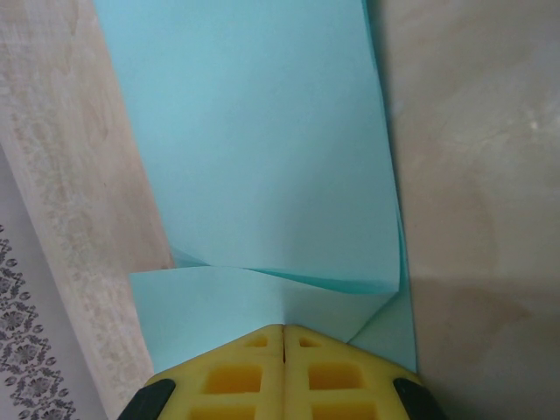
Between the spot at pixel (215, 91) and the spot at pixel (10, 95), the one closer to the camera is the spot at pixel (215, 91).
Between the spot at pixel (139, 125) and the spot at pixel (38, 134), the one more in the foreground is the spot at pixel (139, 125).
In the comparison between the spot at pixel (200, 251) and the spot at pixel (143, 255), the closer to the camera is the spot at pixel (200, 251).
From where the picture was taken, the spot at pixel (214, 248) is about 11.0 cm away.
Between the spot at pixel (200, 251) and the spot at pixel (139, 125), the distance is 5.1 cm.
